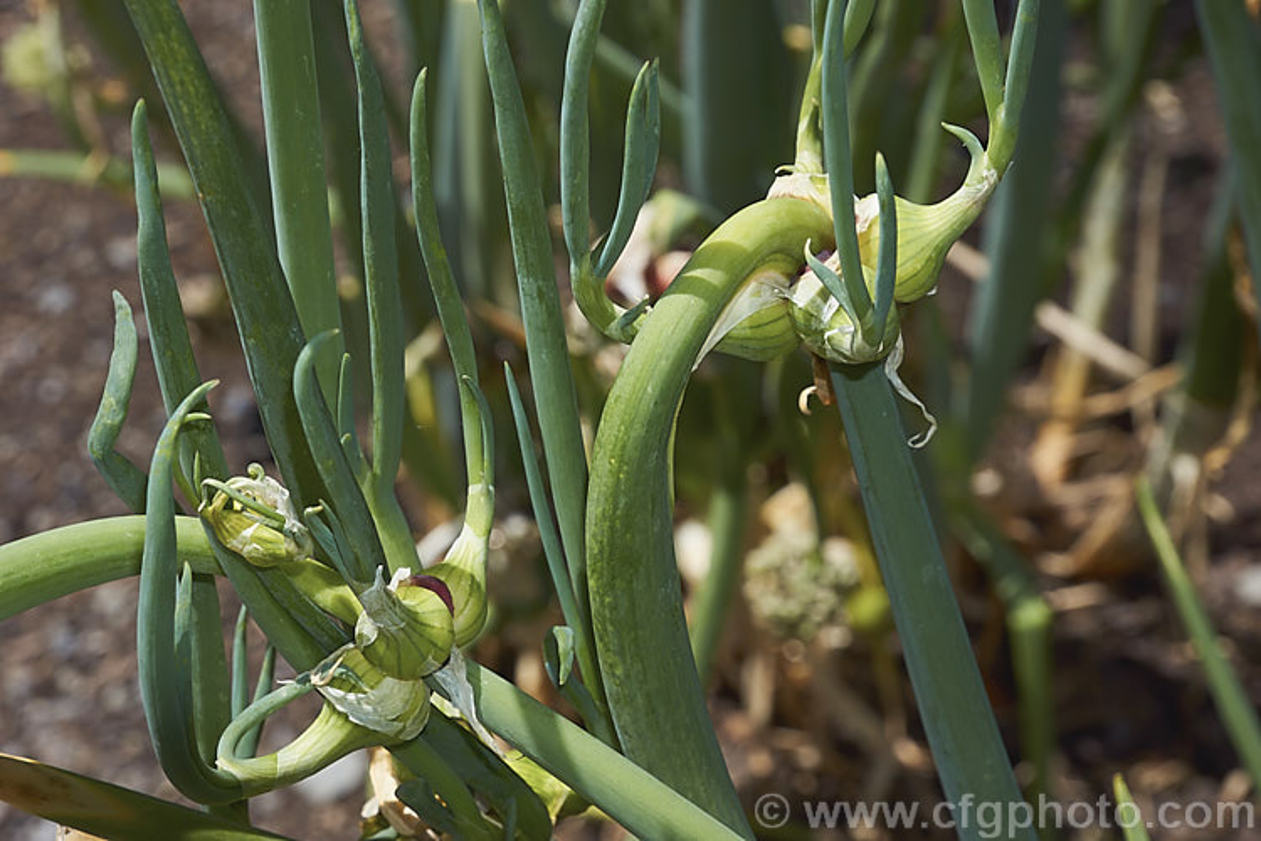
(1) Hey, how wide's the thick bent stalk near x=648, y=507, in cm?
Solution: 1.6 cm
